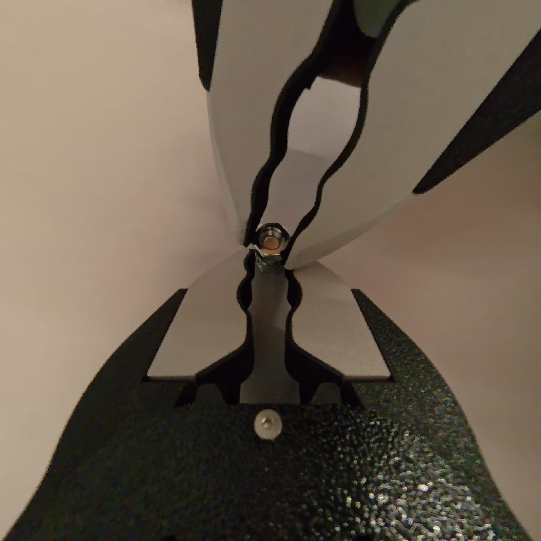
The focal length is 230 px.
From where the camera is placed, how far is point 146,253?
144 millimetres

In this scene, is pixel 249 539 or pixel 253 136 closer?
pixel 249 539

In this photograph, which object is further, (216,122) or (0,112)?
(0,112)

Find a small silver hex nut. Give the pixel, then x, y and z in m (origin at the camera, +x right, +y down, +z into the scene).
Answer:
(270, 242), at (0.000, -0.013, 0.104)

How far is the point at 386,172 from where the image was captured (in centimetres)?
6.5

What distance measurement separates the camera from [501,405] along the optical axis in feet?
0.427

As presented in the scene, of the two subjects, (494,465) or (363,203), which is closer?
(363,203)

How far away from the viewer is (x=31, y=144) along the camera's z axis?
15.6 centimetres

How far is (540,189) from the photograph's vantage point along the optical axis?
157 mm

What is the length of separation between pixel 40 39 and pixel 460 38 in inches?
11.06

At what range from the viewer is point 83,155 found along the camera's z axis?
0.512 ft

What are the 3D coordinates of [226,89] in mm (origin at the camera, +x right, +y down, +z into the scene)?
(-13, -53, 67)

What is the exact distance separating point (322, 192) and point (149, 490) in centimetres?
8.2

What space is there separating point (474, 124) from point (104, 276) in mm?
178

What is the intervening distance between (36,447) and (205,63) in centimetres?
19.6

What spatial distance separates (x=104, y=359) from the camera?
0.131 m

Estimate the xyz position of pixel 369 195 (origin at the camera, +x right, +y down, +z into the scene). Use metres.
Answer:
(0.030, -0.023, 0.069)

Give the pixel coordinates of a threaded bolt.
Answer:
(267, 265)

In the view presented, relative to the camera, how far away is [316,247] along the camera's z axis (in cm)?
8.7
